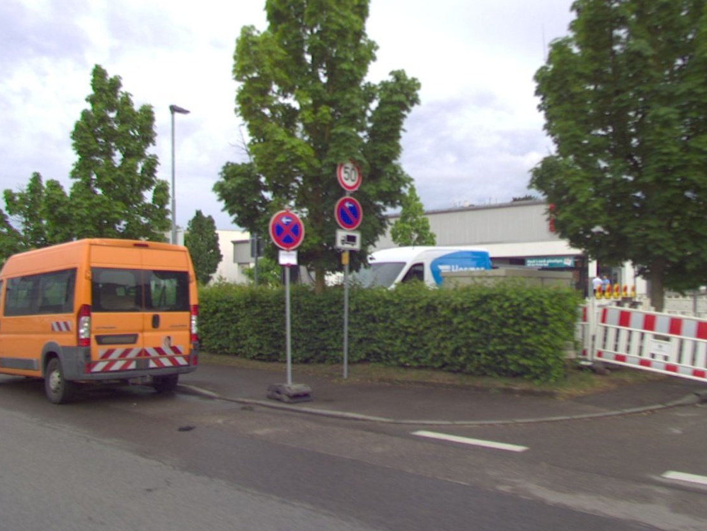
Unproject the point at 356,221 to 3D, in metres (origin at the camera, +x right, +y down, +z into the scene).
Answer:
(0.06, -0.77, 11.84)

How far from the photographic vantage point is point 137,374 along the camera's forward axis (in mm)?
9961

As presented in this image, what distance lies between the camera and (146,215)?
21.6 metres

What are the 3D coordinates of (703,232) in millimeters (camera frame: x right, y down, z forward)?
(5943, -535, 10678)

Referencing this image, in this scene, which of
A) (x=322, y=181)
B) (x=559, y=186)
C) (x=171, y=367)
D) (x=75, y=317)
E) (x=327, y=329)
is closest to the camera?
(x=75, y=317)

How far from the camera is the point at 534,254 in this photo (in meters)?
42.2

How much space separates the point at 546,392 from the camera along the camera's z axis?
946cm

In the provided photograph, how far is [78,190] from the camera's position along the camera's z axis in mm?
19613

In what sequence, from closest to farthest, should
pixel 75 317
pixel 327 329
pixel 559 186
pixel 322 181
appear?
pixel 75 317 → pixel 559 186 → pixel 327 329 → pixel 322 181

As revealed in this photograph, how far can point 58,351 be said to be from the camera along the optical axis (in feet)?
32.2

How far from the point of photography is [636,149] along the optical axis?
446 inches

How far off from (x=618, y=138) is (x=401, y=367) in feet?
18.5

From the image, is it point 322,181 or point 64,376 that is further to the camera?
point 322,181

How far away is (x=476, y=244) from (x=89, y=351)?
44242 mm

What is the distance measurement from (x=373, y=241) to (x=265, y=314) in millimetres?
3028

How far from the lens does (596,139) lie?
10700 mm

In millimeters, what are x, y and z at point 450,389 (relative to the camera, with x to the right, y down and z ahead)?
(1605, 1982, 10466)

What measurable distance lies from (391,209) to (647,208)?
500 centimetres

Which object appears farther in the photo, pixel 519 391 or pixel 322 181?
pixel 322 181

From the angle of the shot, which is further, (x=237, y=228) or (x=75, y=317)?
(x=237, y=228)

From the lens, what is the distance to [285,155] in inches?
486

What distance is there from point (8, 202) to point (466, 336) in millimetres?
20868

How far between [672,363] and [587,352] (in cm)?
198
